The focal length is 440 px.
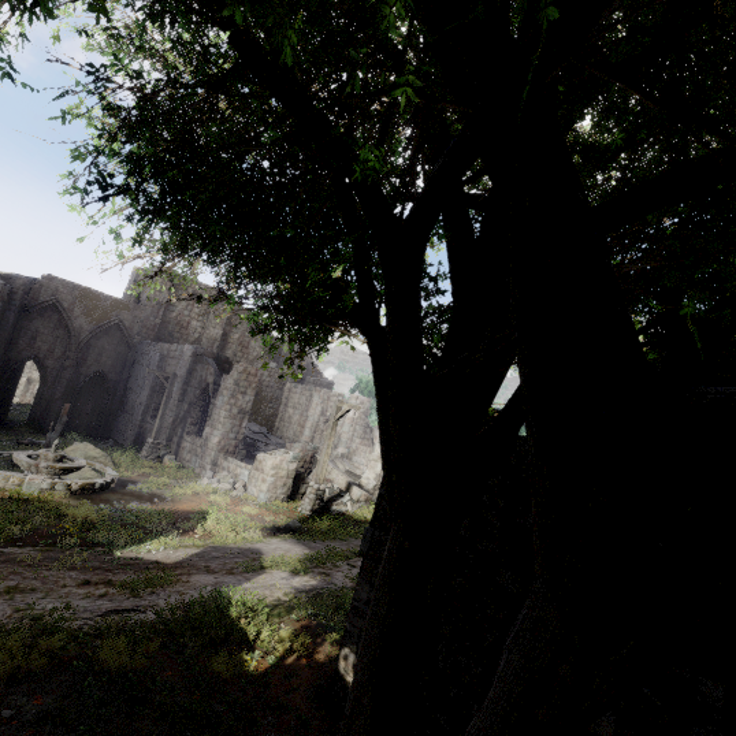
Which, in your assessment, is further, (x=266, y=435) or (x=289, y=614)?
(x=266, y=435)

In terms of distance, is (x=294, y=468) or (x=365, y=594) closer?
(x=365, y=594)

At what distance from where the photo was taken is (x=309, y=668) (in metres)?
7.61

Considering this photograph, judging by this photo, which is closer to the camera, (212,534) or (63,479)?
(212,534)

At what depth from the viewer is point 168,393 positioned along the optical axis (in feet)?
74.9

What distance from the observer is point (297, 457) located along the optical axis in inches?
744

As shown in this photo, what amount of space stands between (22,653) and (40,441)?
759 inches

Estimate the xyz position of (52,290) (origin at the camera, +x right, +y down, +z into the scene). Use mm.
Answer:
(-20298, -4969, 28037)

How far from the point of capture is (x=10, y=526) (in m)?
10.3

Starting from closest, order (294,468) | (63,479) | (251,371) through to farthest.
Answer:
(63,479) < (294,468) < (251,371)

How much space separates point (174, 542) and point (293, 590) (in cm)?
362

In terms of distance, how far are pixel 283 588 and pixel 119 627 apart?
358cm

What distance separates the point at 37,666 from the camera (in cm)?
603

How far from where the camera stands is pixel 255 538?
13.1m

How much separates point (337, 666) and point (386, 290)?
647 cm

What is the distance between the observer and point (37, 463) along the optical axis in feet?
45.6

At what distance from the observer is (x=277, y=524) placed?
15.5 metres

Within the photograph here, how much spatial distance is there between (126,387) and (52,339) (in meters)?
5.54

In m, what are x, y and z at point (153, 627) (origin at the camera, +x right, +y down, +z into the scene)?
(-3.75, 4.52, 7.71)

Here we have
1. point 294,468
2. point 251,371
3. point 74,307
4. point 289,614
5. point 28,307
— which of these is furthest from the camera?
point 74,307

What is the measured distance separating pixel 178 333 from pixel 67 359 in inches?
307

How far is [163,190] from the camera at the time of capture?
367 centimetres

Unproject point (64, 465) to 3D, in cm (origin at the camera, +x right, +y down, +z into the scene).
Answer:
(-987, 317, 1428)
